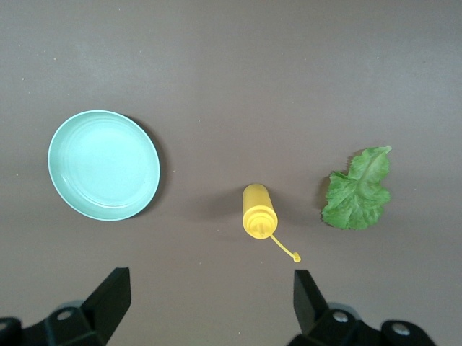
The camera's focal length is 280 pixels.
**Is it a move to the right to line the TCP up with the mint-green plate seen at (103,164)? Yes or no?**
no

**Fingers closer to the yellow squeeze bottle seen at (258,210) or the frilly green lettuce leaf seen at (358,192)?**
the yellow squeeze bottle

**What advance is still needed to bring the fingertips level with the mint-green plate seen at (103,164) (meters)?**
roughly 0.352 meters

